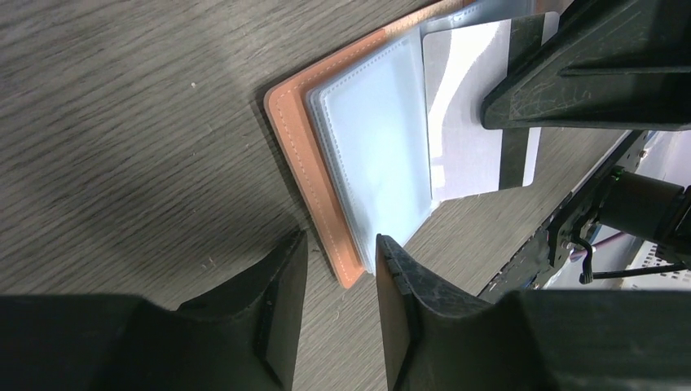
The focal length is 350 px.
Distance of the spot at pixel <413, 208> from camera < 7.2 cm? No.
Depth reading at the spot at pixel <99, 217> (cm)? 10.1
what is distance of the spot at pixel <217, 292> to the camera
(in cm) 8.3
